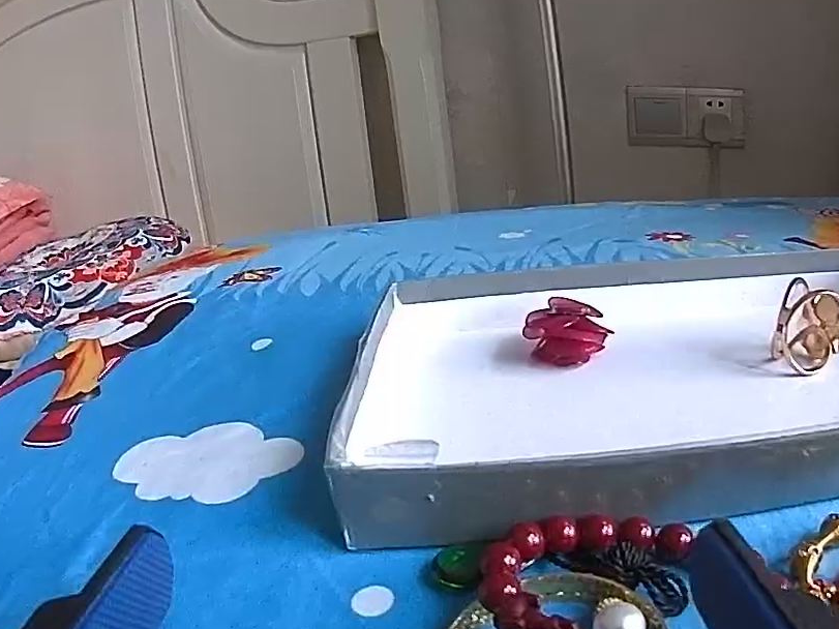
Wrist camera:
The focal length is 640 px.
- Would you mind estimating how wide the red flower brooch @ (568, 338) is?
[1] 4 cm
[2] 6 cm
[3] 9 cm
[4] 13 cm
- 1
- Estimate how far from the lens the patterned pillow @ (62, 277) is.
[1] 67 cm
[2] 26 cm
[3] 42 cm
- 1
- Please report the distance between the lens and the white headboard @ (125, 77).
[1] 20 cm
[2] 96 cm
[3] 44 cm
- 2
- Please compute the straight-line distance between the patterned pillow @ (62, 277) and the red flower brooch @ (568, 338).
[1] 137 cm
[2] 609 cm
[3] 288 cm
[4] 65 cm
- 4
